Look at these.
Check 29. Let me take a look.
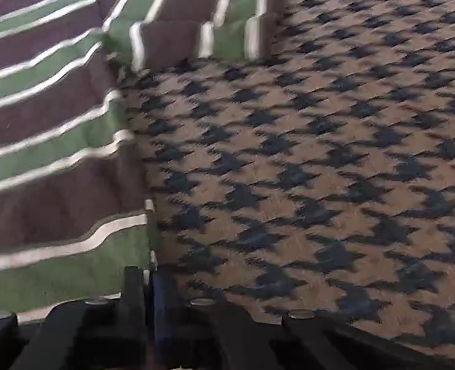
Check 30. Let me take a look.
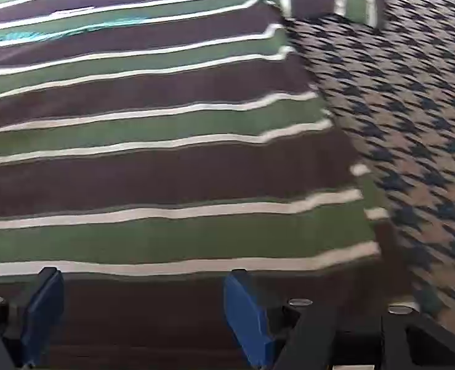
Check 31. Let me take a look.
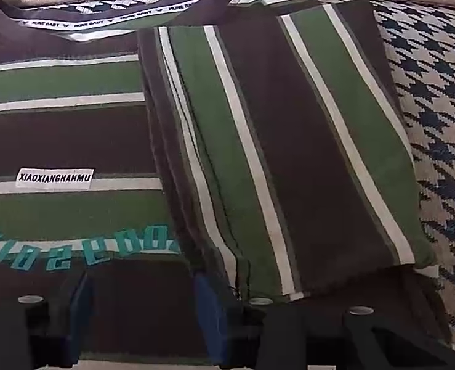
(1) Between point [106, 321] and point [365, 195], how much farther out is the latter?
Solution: 0.026 metres
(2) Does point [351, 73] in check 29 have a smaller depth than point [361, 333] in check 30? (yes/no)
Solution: No
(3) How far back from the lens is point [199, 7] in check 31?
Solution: 0.267 metres
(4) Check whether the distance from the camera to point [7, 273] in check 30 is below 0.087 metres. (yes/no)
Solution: No
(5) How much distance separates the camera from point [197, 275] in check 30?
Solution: 0.189 metres
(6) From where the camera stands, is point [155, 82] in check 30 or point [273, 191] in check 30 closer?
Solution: Point [273, 191] in check 30
